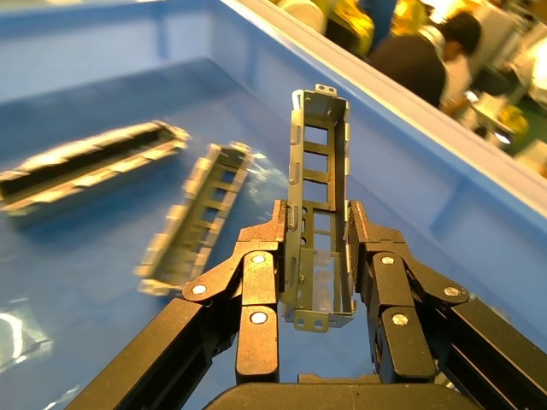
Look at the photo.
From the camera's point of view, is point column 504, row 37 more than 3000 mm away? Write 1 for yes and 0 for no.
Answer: 0
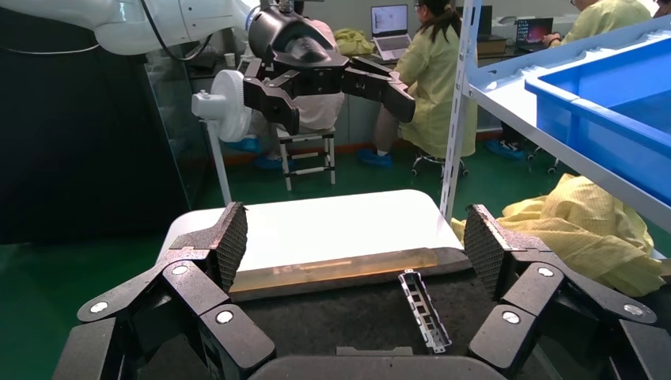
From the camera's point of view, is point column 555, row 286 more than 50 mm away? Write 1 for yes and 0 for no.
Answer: 1
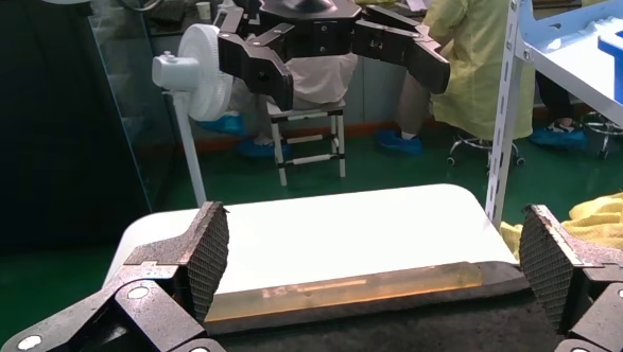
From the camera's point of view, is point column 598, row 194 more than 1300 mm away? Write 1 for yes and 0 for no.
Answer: 1
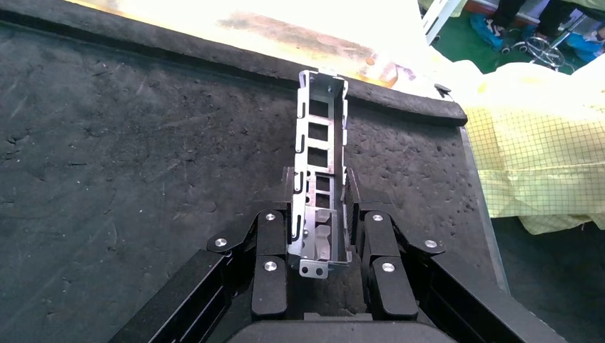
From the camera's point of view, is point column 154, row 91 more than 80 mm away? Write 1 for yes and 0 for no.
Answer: 1
